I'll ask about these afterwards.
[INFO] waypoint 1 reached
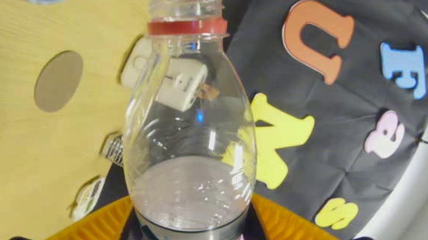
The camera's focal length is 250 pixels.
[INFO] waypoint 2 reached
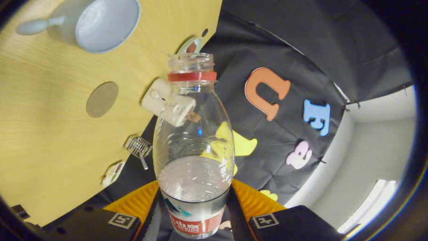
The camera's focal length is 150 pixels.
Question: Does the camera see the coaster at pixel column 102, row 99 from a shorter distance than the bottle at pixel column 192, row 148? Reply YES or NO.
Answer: NO

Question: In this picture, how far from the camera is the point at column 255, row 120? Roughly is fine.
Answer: 37 inches

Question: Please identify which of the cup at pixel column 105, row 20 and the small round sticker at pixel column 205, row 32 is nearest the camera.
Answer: the cup

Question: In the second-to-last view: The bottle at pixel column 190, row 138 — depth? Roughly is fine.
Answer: 4 inches

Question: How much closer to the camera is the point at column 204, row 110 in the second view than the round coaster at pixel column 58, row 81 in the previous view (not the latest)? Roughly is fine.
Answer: 9 inches

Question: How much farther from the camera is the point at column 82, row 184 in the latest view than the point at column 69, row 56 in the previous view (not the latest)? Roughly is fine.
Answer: 2 inches

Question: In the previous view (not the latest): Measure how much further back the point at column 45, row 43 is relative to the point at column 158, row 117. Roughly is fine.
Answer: 6 inches

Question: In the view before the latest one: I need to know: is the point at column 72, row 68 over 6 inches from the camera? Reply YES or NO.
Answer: YES

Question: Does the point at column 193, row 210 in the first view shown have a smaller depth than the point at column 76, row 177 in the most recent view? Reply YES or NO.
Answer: YES

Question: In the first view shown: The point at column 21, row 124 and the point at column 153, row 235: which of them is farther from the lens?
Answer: the point at column 21, row 124

